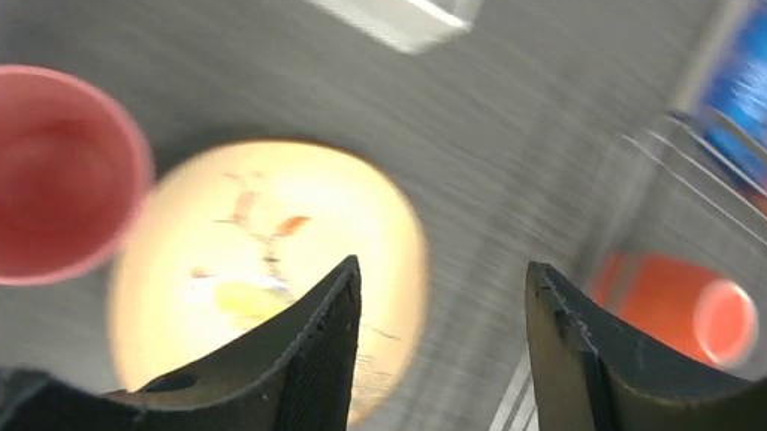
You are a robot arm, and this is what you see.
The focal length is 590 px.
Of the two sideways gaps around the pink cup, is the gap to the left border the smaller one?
yes
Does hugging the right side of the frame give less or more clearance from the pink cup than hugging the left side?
more
